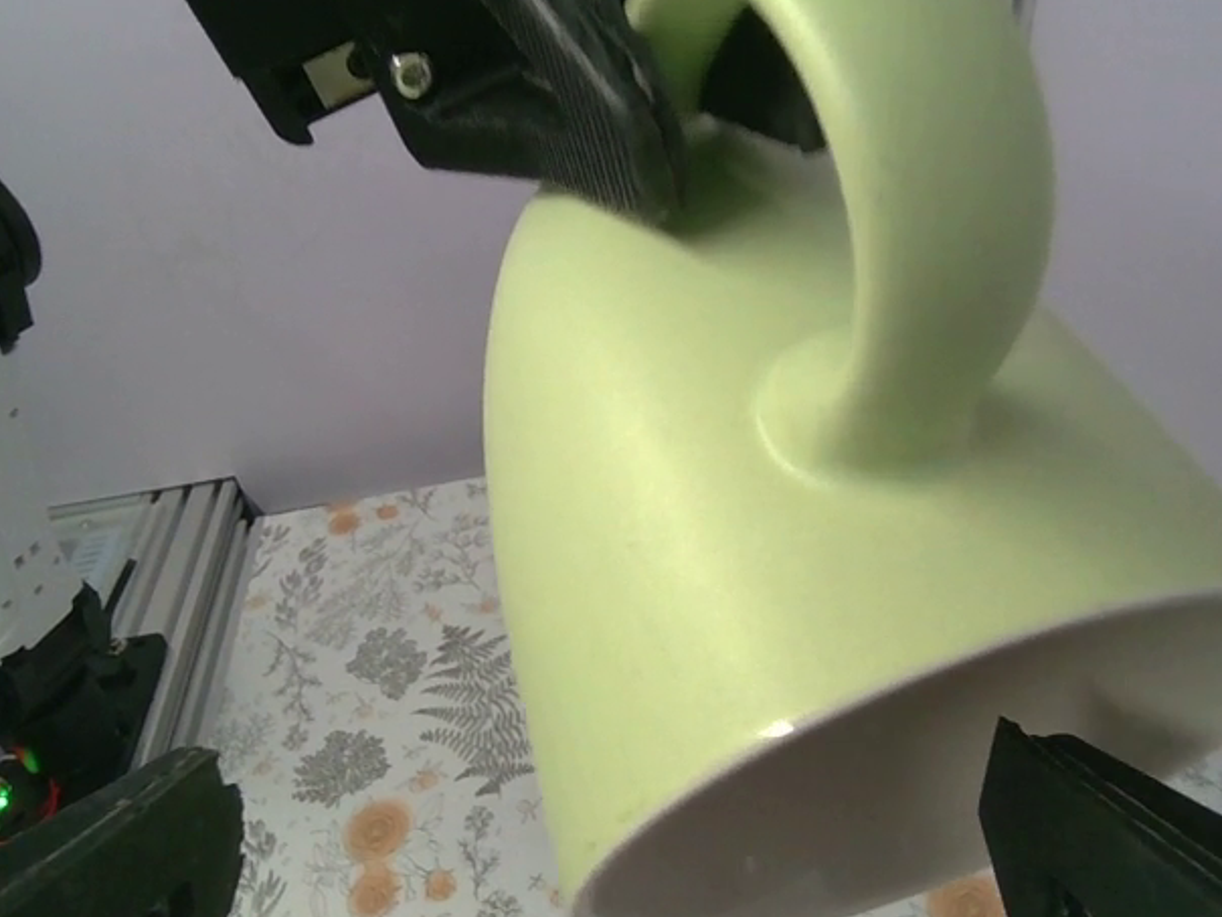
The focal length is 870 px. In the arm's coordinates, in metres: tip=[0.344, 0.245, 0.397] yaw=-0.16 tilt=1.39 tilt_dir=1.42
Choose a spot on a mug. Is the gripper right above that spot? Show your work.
Mug: at (721, 517)
Going straight down, the gripper lands at: (628, 792)
Error right in the picture ≈ 0.010 m
Error up in the picture ≈ 0.003 m
Picture right, in the arm's axes = (cos(yaw), sin(yaw)) = (cos(-0.16), sin(-0.16)) = (0.987, -0.159)
Picture up, in the arm's axes = (-sin(yaw), cos(yaw)) = (0.159, 0.987)
Move = error right · picture right + error up · picture up = 0.010 · (0.987, -0.159) + 0.003 · (0.159, 0.987) = (0.010, 0.001) m
Goal = tip + move = (0.344, 0.245) + (0.010, 0.001) = (0.354, 0.246) m
Distance to move = √(0.010² + 0.001²) = 0.010 m
Lined up (within 0.02 m)? 0.010 < 0.02, so yes
